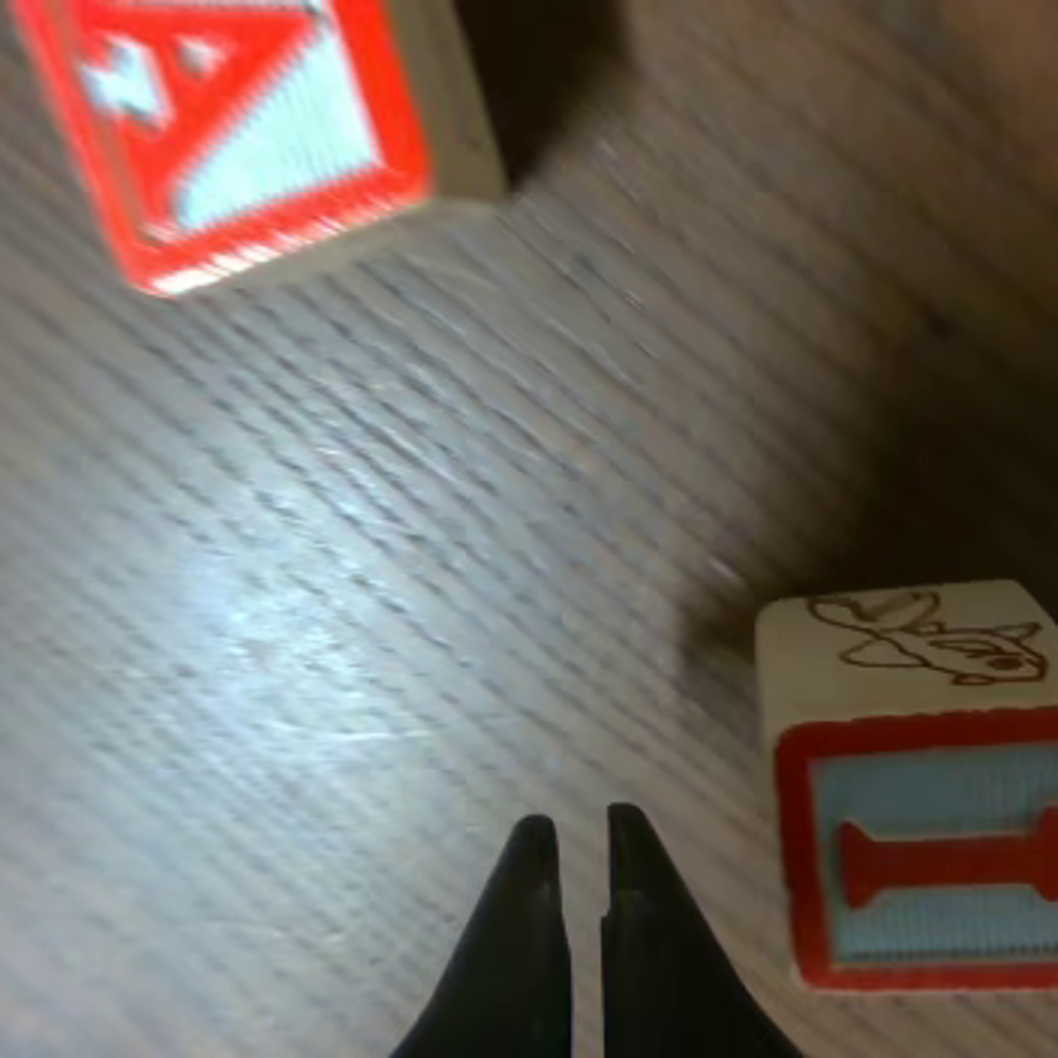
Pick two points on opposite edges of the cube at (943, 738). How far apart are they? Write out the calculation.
True span ≈ 4.1 cm
Endpoints: (931, 586), (965, 991)
Span in pixels = √((965 − 931)² + (991 − 586)²) = 406 px
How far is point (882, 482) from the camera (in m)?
0.109
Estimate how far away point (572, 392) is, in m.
0.111
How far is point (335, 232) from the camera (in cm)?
8.1
